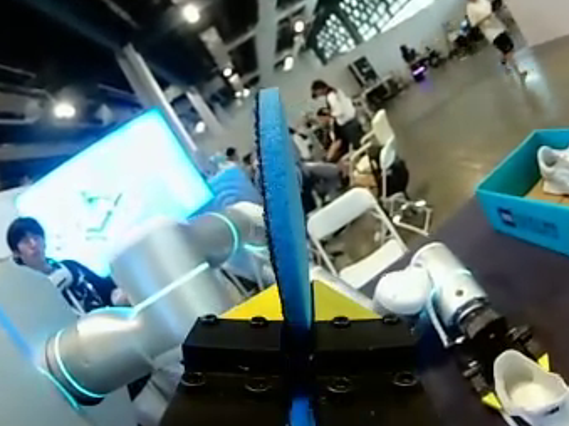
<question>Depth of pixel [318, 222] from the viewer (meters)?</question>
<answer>2.06</answer>
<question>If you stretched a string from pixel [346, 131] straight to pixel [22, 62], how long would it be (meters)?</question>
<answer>5.26</answer>
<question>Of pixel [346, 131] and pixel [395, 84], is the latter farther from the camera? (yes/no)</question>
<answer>yes</answer>
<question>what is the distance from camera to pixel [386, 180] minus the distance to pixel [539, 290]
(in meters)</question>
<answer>2.00</answer>
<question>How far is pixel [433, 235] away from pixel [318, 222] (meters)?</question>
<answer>1.03</answer>
